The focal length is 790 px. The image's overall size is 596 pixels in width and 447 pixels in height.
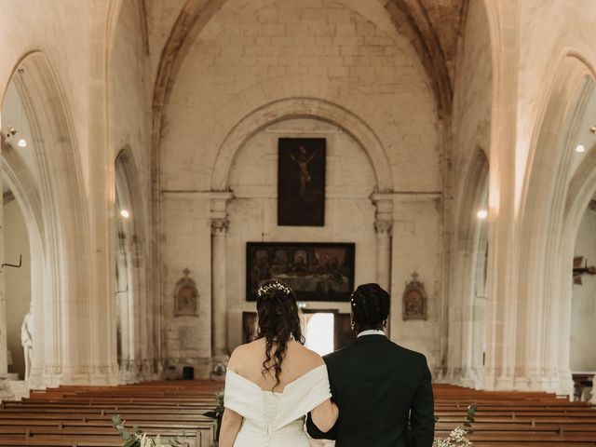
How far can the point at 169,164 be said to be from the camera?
69.5 feet

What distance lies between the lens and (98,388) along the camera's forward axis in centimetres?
1302

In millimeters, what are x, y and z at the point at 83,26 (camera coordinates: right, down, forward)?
(-3800, -3487, 13945)

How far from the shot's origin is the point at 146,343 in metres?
20.2

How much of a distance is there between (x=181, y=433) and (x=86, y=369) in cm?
843

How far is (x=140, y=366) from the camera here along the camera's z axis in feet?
65.0

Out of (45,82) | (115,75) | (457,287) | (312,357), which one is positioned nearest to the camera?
(312,357)

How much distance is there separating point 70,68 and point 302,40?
9.25m

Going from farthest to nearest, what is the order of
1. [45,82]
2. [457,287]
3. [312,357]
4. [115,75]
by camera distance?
[457,287] > [115,75] > [45,82] > [312,357]

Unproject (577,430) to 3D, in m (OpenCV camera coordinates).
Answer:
(2.56, 1.90, 7.21)

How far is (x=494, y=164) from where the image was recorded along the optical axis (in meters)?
13.6

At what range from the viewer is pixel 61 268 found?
46.0 ft

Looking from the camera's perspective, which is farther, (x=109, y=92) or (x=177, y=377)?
(x=177, y=377)

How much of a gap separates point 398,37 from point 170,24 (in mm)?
6021

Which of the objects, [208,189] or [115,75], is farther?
[208,189]

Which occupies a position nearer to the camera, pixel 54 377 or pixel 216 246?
pixel 54 377

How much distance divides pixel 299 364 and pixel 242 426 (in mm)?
463

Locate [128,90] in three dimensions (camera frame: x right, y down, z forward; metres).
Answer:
(-3.85, -3.01, 17.86)

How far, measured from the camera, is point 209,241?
21.0 m

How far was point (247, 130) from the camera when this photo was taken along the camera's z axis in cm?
2128

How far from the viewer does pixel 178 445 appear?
452cm

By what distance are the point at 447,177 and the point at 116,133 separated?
879 cm

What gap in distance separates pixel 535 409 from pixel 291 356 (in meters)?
6.47
